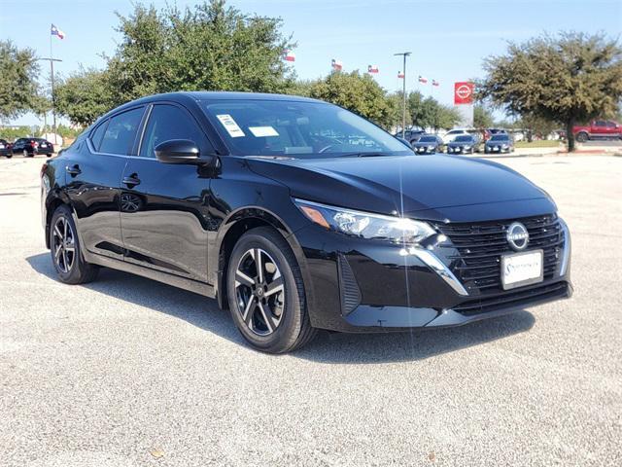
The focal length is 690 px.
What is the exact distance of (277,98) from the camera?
5.48m

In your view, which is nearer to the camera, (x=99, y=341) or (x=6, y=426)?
(x=6, y=426)

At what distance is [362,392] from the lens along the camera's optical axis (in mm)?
3535

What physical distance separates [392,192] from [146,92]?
97.0 ft

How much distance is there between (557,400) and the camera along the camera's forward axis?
11.1 feet

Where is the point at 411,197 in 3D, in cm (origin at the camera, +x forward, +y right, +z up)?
(376, 55, 19)

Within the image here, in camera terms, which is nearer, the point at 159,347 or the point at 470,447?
the point at 470,447

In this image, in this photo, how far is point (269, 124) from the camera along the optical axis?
4.92m

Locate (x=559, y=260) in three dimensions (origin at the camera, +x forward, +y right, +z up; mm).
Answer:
(4203, 1511, -163)

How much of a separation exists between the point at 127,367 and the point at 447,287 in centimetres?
188

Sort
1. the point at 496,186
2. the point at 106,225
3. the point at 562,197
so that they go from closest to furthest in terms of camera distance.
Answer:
1. the point at 496,186
2. the point at 106,225
3. the point at 562,197

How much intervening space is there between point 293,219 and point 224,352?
996 millimetres

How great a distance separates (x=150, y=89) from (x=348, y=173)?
29333 millimetres

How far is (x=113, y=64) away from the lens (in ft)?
109

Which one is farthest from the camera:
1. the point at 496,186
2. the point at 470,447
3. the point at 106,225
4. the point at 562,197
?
the point at 562,197

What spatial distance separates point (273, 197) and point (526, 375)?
170 centimetres

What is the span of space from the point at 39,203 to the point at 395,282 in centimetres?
1212

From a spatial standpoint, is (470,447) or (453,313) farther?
(453,313)

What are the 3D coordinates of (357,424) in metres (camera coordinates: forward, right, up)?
(3.14, 0.21, -0.87)

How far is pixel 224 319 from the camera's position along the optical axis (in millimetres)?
5004

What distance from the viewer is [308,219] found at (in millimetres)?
3787

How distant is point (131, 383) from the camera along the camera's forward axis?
12.2ft

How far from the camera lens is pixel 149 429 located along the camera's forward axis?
313 centimetres
